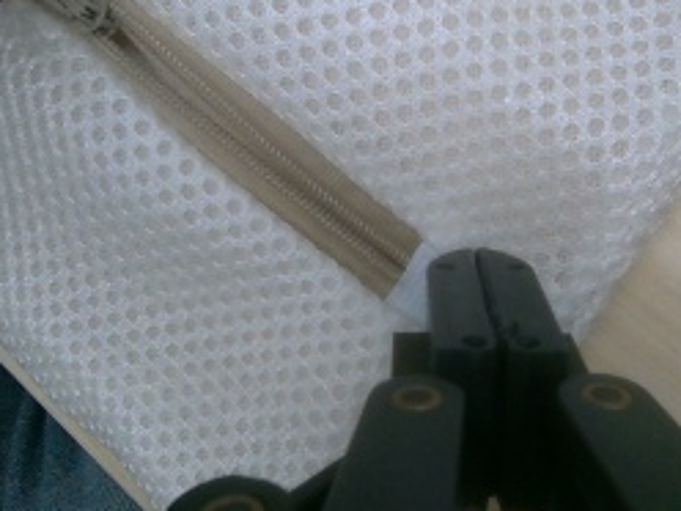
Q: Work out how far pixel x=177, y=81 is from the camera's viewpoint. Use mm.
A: about 120 mm
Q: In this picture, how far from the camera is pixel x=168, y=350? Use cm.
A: about 12.3 cm
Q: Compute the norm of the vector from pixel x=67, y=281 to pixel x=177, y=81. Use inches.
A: about 1.8 in
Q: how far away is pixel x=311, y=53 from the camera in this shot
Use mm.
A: about 114 mm
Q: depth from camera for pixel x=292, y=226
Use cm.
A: about 11.4 cm
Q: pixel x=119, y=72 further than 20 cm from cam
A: nope
